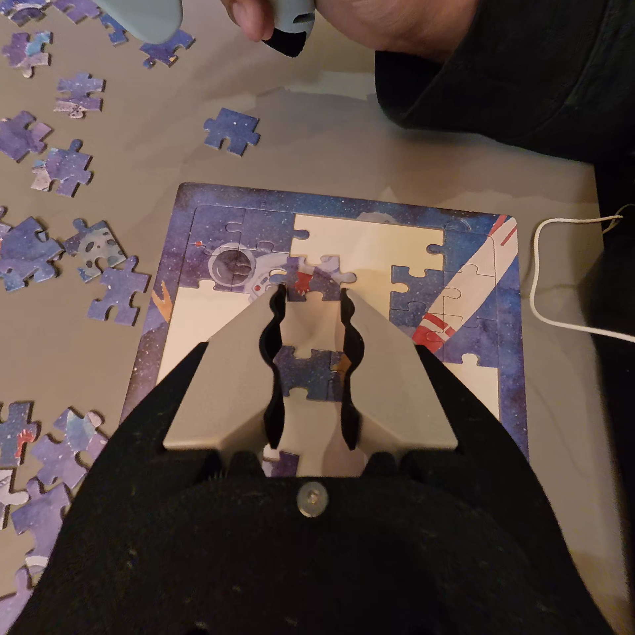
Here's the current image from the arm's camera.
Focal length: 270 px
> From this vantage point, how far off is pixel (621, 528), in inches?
Pixel (621, 528) sits about 5.3 inches away.
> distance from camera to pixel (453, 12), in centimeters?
Looks like 12.7 centimeters.
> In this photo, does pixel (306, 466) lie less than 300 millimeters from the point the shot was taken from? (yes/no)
Yes
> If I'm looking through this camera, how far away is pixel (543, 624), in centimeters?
It's about 3.7 centimeters away.
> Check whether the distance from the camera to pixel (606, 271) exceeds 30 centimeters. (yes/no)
No
